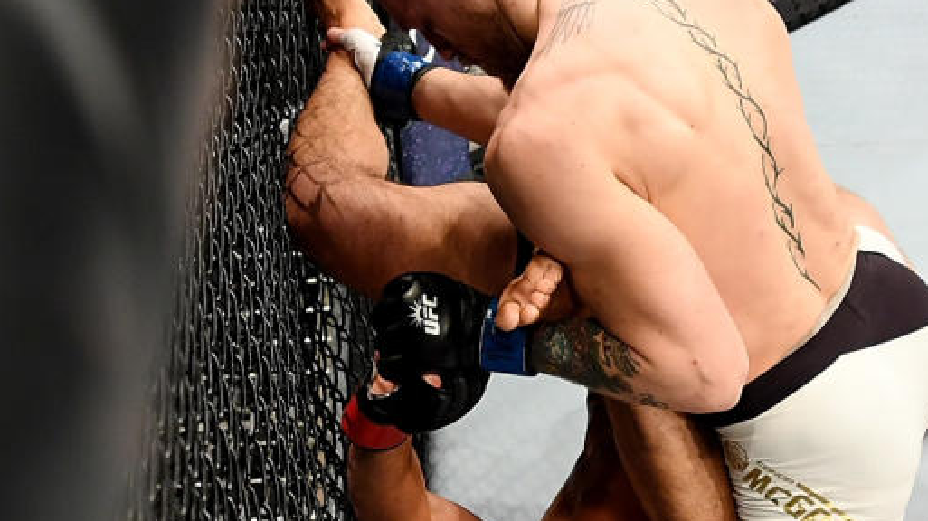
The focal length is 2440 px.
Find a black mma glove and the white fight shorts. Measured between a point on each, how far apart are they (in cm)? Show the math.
Black mma glove: pixel (436, 350), depth ≈ 237.5 cm
White fight shorts: pixel (838, 440), depth ≈ 242.8 cm
Gap in the image plane ≈ 40.8 cm
Depth gap = 242.8 − 237.5 = 5.3 cm
Distance = √(gap in the image plane² + depth gap²) = √(40.8² + 5.3²) = 41.1 cm
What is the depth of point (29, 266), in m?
1.21
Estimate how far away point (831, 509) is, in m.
2.45
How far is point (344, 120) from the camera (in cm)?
271.3
